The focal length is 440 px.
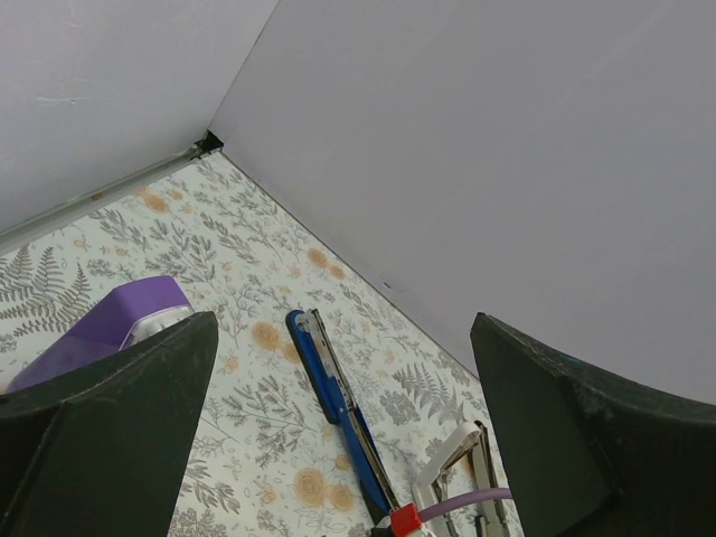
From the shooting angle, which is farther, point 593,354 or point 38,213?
point 593,354

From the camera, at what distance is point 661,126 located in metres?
0.561

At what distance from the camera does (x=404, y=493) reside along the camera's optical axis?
533 millimetres

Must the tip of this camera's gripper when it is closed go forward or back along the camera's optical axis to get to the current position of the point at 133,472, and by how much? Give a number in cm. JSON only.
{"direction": "back", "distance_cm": 5.6}

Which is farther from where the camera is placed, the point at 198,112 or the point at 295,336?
the point at 198,112

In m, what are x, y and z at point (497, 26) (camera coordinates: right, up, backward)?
(0.191, 0.317, -0.560)

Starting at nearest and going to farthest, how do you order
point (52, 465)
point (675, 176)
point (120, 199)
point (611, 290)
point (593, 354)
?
point (52, 465), point (120, 199), point (675, 176), point (611, 290), point (593, 354)

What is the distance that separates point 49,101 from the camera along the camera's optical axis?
1.234 ft

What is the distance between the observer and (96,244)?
18.67 inches

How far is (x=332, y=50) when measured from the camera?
625 mm

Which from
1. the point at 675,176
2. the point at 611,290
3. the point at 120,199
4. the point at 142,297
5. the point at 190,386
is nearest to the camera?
the point at 190,386

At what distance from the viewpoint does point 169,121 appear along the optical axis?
1.952 ft

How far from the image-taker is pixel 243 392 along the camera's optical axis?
0.479 m

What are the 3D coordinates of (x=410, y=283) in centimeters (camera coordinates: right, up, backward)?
(10.7, -1.9, -77.4)

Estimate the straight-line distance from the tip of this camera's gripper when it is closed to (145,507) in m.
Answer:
0.076

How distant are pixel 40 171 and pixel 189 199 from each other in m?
0.198

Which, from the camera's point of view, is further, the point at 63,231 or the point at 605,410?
the point at 63,231

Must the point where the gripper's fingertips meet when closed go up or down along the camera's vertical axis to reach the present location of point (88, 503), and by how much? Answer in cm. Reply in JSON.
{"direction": "down", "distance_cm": 2.3}

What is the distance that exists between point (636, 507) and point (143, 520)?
0.098 metres

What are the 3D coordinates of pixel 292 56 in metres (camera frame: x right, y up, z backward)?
(-0.084, 0.319, -0.643)

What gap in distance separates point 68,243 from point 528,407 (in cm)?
49.0

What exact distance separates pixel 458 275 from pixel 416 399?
0.721 ft

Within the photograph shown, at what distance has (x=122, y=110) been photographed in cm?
47.9

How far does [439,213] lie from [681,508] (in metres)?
0.658

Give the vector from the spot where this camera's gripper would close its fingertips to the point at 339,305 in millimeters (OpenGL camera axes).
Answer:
(-14, -33, -525)

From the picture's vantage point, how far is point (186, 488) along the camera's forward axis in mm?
384

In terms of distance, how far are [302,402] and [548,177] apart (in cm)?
46.1
